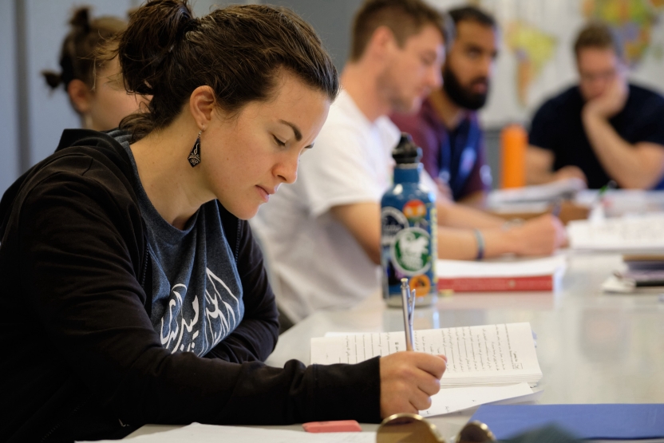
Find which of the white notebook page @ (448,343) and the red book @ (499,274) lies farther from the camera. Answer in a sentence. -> The more distant is the red book.
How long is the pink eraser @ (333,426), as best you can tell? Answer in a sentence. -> I'd guess 0.06 metres.
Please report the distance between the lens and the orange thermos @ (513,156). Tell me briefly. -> Roughly 4.03 metres from the viewpoint.
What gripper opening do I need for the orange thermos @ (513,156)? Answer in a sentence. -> I'd put it at 0.09 metres.
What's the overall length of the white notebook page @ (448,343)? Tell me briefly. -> around 0.27 metres
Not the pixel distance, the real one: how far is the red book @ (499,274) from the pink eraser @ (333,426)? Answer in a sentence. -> The distance is about 0.83 metres.
